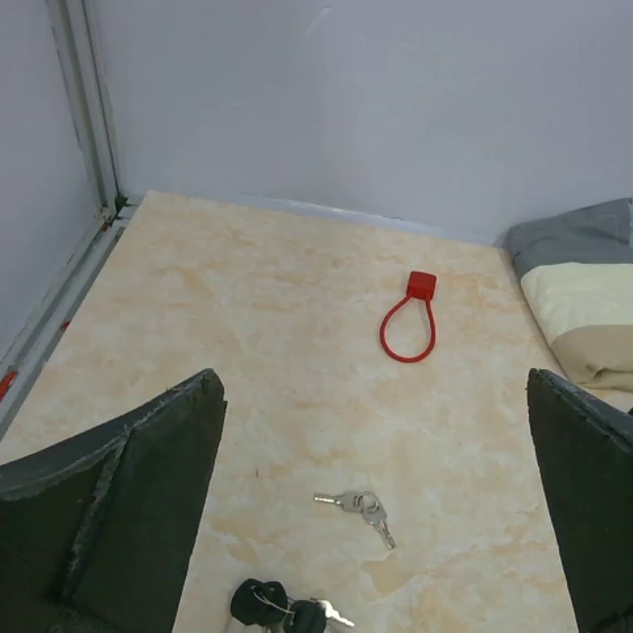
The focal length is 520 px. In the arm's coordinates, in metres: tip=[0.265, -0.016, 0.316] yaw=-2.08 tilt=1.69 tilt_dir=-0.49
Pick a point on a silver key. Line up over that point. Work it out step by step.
Silver key: at (347, 501)
Going straight down, the gripper lands: below the image
Offset right in the image ~ 0.026 m
Offset up in the image ~ 0.116 m
Image right, in the arm's axes = (cos(yaw), sin(yaw)) = (cos(-2.08), sin(-2.08)) = (-0.487, -0.873)
Image up, in the arm's axes = (-sin(yaw), cos(yaw)) = (0.873, -0.487)
Move = offset right * image right + offset up * image up = 0.026 * (-0.487, -0.873) + 0.116 * (0.873, -0.487) = (0.089, -0.079) m
Goal = tip + move = (0.265, -0.016) + (0.089, -0.079) = (0.354, -0.095) m
Distance to move = sqrt(0.089**2 + (-0.079)**2) = 0.119 m
Already lined up (within 0.02 m)? 0.119 >= 0.02, so no
